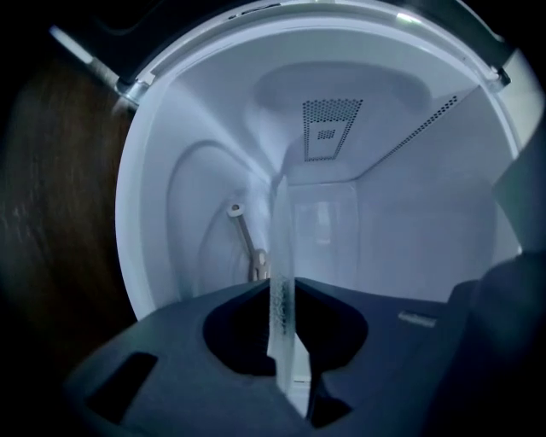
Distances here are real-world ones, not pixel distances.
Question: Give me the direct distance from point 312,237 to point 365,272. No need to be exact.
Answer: Approximately 0.14 meters.

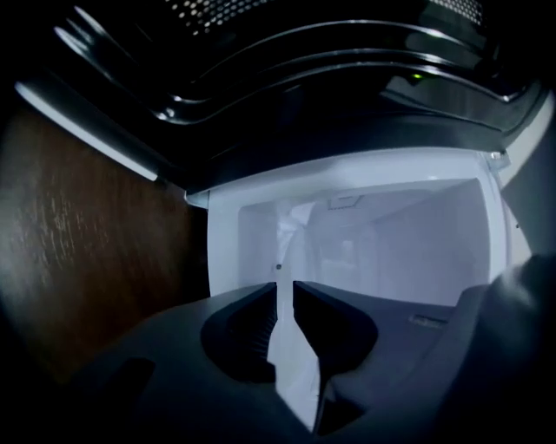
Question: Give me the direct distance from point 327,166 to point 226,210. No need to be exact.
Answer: Approximately 0.07 meters.

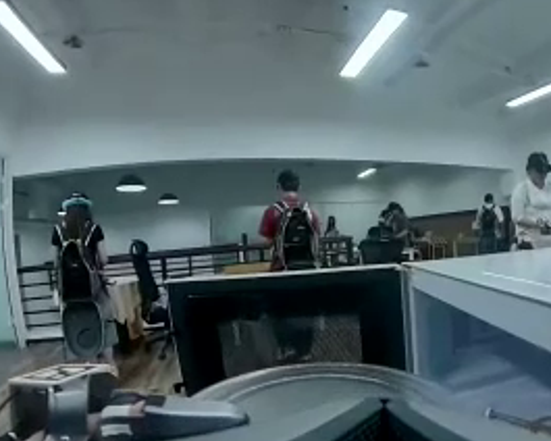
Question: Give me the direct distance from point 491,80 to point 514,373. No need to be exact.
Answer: Approximately 5.23 meters.

